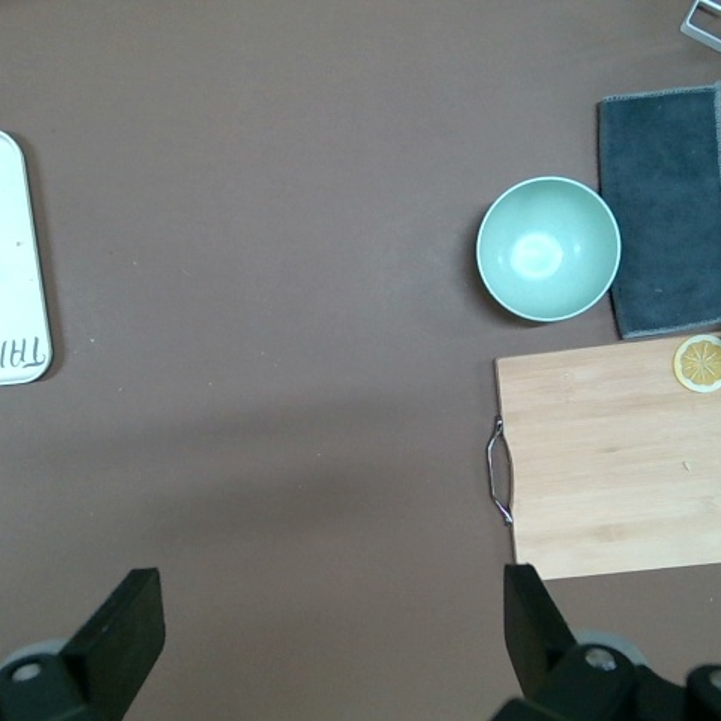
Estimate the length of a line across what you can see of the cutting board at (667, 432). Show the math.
Actual size ≈ 23.5 cm
Endpoints: (658, 340), (680, 565)
Apparent size = sqrt((680 - 658)^2 + (565 - 340)^2) = 226 px
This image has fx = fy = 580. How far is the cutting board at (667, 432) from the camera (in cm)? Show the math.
Depth = focal length * actual size / apparent size = 580 * 23.5 / 226 = 60.3 cm
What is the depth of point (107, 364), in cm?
61.4
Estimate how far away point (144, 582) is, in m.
0.139
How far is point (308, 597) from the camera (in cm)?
62.4
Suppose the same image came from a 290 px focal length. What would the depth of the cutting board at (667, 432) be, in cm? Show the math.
Depth = focal length * actual size / apparent size = 290 * 23.5 / 226 = 30.2 cm
